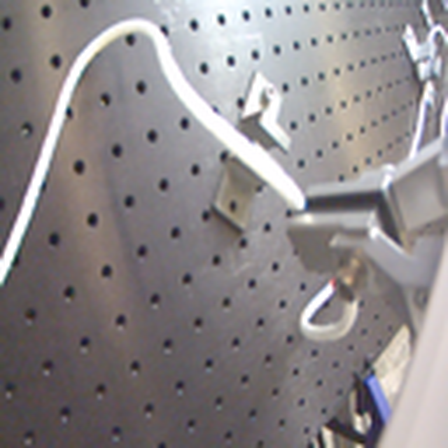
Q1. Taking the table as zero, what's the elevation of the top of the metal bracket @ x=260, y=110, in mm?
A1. Its top is 28 millimeters up.

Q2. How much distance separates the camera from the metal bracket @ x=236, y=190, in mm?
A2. Maybe 257 millimeters.

